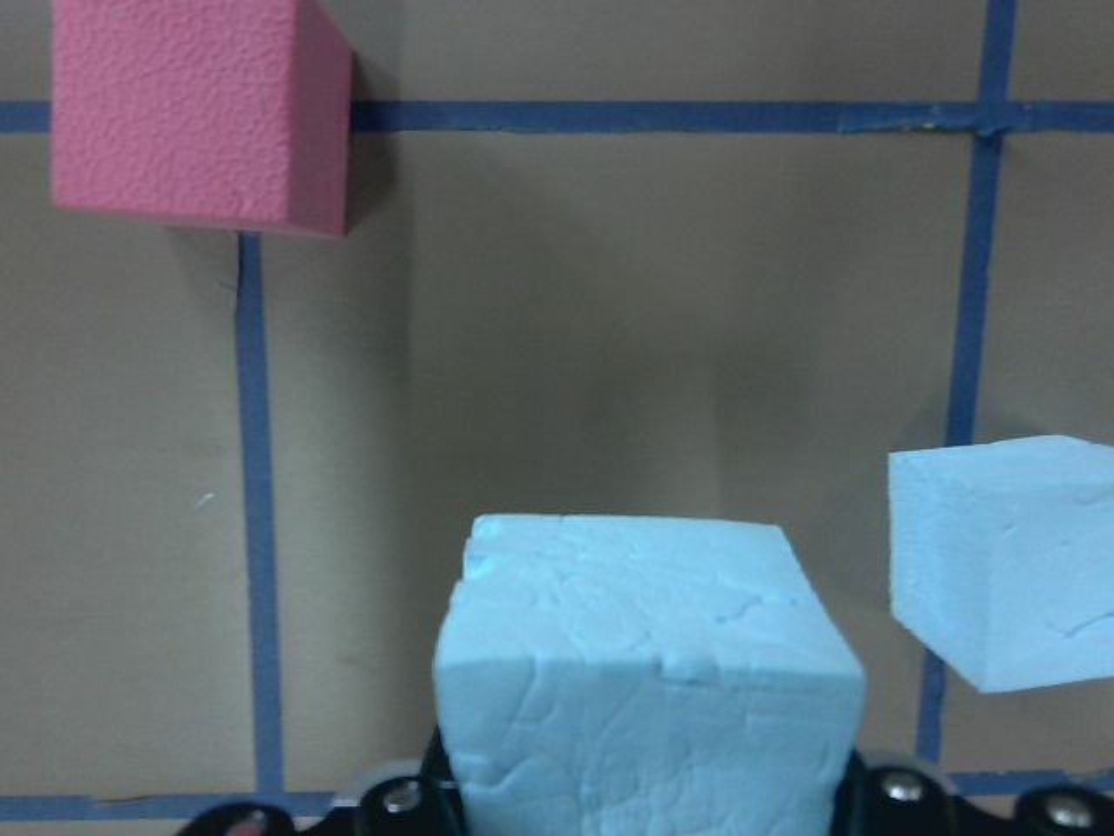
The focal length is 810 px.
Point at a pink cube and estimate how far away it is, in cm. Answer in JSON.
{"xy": [202, 108], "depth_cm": 19.8}
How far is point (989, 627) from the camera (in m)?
0.229
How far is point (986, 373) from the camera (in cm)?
27.8
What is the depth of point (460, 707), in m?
0.111
